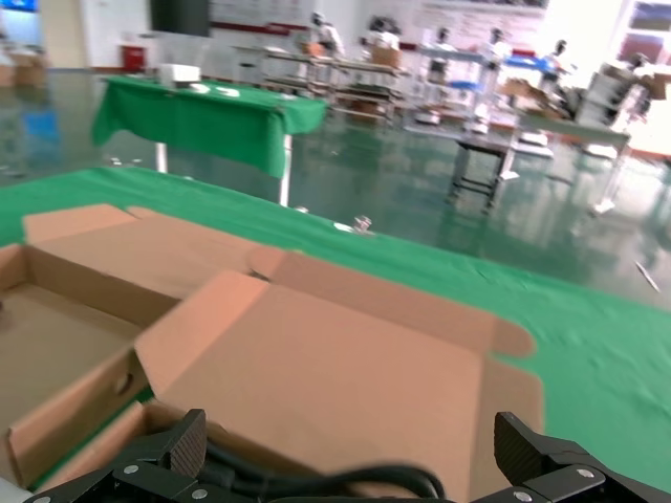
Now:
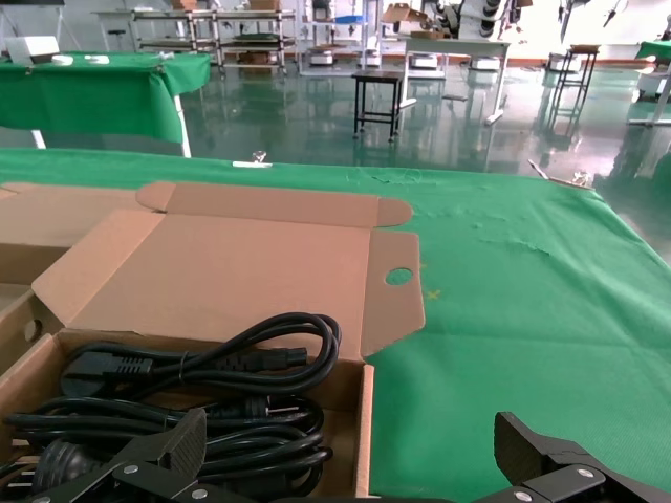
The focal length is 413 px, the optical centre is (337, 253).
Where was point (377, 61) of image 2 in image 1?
[483, 128]
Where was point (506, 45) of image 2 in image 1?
[627, 136]
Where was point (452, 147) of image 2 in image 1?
[545, 227]
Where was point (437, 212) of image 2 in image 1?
[550, 333]
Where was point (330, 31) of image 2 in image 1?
[441, 93]
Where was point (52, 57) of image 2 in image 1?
[192, 84]
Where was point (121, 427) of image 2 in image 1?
out of view
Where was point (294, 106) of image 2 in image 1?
[390, 157]
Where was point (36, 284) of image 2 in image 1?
[138, 341]
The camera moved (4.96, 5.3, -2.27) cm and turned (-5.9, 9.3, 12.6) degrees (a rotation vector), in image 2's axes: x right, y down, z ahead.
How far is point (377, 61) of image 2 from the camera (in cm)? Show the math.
In image 1: (483, 128)
Lens distortion: small
Corrected for the turn = (483, 128) rotated by (5.9, -9.3, -12.6) degrees = (381, 64)
Shift in x = 381 − 377 = 4 px, too small to triangulate
Estimated depth ≈ 461.6 cm
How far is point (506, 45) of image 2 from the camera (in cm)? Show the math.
In image 1: (627, 136)
Lens distortion: small
Corrected for the turn = (627, 136) rotated by (5.9, -9.3, -12.6) degrees = (512, 50)
Shift in x = 512 − 506 = 6 px, too small to triangulate
Estimated depth ≈ 283.4 cm
